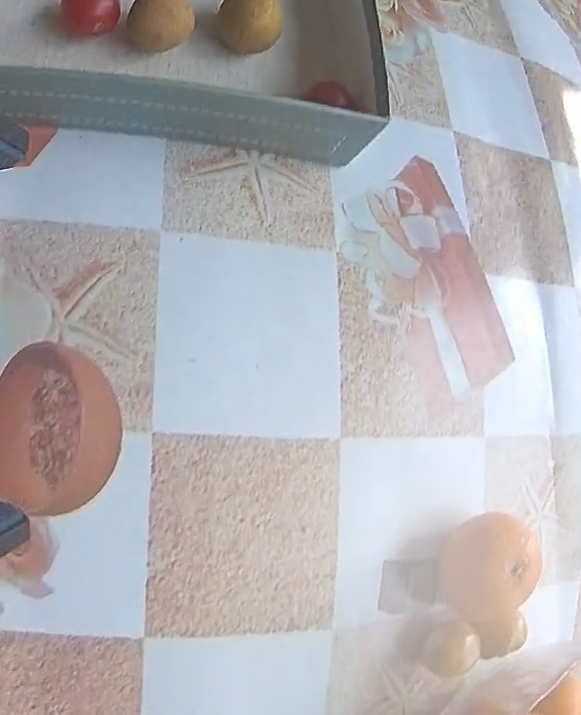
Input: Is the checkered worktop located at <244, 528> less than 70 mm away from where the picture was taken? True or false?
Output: false
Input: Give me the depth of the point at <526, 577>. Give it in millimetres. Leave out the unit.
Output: 179
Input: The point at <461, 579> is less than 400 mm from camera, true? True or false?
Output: true
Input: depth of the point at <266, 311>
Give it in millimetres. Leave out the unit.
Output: 194
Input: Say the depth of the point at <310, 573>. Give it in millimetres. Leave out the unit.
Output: 185
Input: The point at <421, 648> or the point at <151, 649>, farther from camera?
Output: point at <421, 648>
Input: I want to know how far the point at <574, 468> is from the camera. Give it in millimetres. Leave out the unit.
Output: 235
